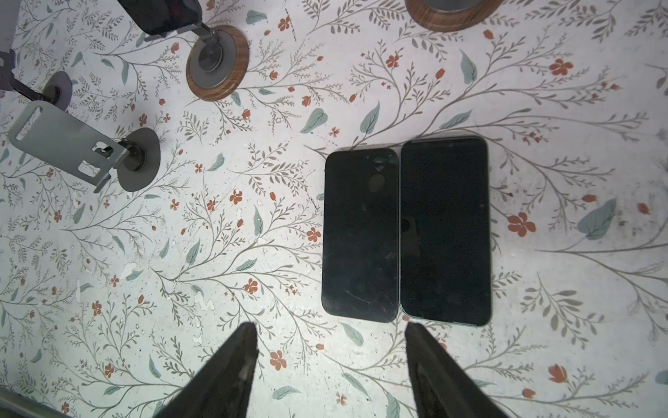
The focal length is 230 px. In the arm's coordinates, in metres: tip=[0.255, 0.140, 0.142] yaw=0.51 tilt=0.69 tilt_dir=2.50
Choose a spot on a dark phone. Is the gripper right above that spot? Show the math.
Dark phone: pixel (360, 230)
Where the gripper would land: (373, 284)
Error right in the image ~ -0.010 m
Error up in the image ~ 0.045 m
Image right, in the arm's axes = (cos(yaw), sin(yaw)) = (cos(0.51), sin(0.51)) = (0.873, 0.488)
Image up, in the arm's axes = (-sin(yaw), cos(yaw)) = (-0.488, 0.873)
Move = error right * image right + error up * image up = -0.010 * (0.873, 0.488) + 0.045 * (-0.488, 0.873) = (-0.031, 0.034) m
New position = tip + move = (0.255, 0.140) + (-0.031, 0.034) = (0.224, 0.174) m
Distance to move = sqrt((-0.031)**2 + 0.034**2) = 0.046 m
Lined up (within 0.02 m)? 0.046 >= 0.02, so no
